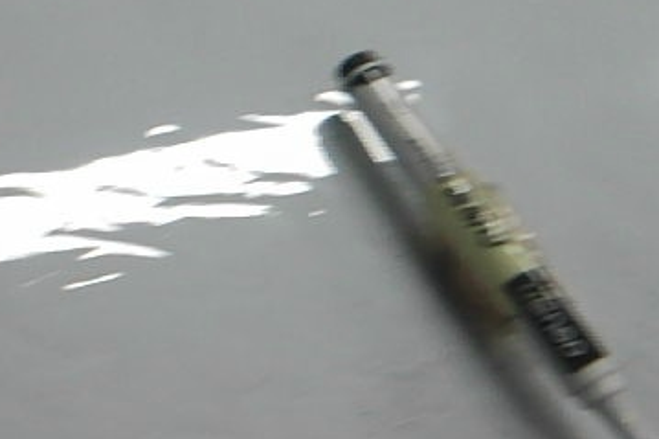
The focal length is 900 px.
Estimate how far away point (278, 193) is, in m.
0.25
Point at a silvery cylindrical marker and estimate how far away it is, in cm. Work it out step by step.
Location: (478, 226)
Edge pixels: (482, 284), (534, 244)
Size in the image = sqrt((534 - 482)**2 + (284 - 244)**2) = 66 px
Actual size ~ 1.7 cm
Depth = focal length * actual size / size in the image = 900 * 1.7 / 66 = 23.2 cm
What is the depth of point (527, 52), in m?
0.29
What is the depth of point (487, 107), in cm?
27.3
